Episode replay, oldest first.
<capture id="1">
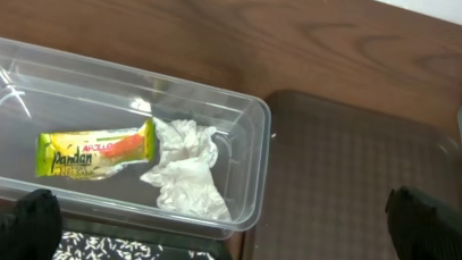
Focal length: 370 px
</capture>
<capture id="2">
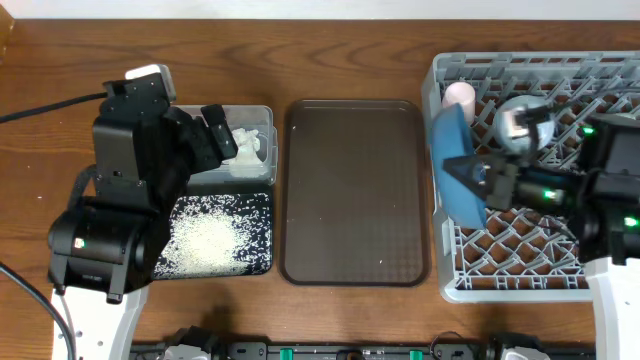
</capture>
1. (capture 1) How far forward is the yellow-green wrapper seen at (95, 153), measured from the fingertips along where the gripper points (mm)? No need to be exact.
265
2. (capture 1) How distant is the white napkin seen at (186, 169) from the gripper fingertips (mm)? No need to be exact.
315
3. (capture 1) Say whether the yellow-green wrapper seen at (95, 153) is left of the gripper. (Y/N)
Y.
